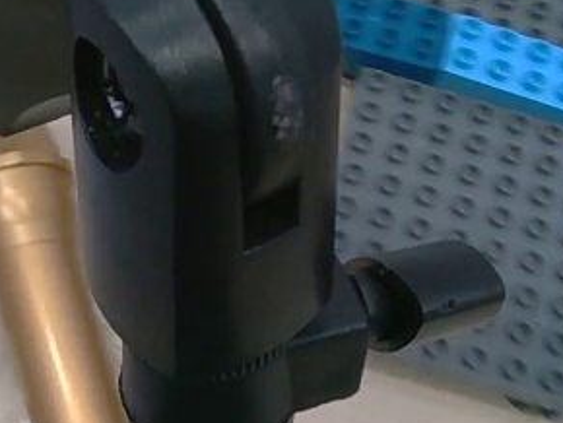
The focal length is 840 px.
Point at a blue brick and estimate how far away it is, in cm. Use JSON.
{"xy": [463, 39], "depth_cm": 36.3}
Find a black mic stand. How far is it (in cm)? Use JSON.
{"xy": [202, 195], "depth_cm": 7.9}
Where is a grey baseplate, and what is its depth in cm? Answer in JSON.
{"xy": [509, 214], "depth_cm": 34.5}
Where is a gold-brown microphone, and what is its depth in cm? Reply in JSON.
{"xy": [41, 328], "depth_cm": 29.7}
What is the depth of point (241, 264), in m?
0.086
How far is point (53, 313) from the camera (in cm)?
29.8
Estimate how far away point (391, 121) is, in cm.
35.9
